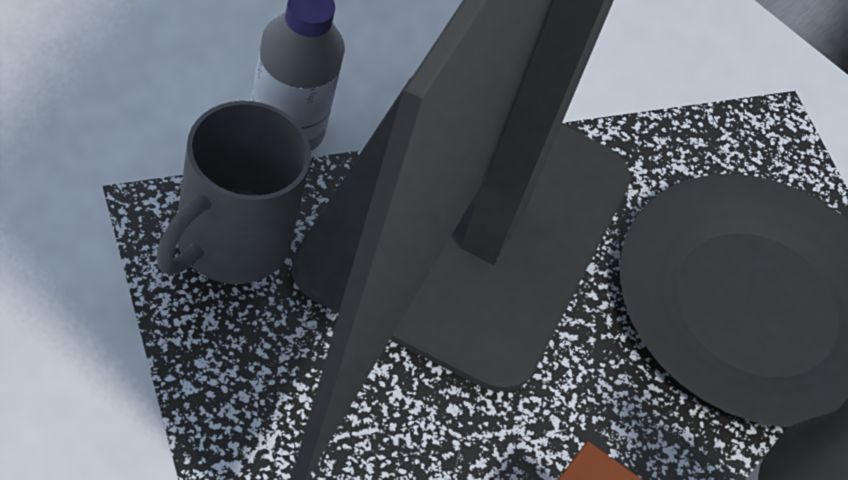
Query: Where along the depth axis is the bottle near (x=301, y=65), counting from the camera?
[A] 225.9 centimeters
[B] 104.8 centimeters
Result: [B]
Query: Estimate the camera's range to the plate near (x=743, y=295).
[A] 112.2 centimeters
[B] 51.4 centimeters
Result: [A]
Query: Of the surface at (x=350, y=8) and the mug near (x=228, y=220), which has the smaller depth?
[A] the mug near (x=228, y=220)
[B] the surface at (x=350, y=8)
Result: [A]
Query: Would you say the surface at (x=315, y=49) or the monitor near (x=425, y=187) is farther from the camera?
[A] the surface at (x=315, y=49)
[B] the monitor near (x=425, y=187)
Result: [A]
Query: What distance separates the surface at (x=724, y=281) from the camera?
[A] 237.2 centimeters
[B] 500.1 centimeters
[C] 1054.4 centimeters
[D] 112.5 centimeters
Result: [D]
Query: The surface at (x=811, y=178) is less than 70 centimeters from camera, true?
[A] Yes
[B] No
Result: [B]
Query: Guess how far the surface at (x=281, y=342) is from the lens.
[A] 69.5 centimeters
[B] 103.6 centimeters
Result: [B]
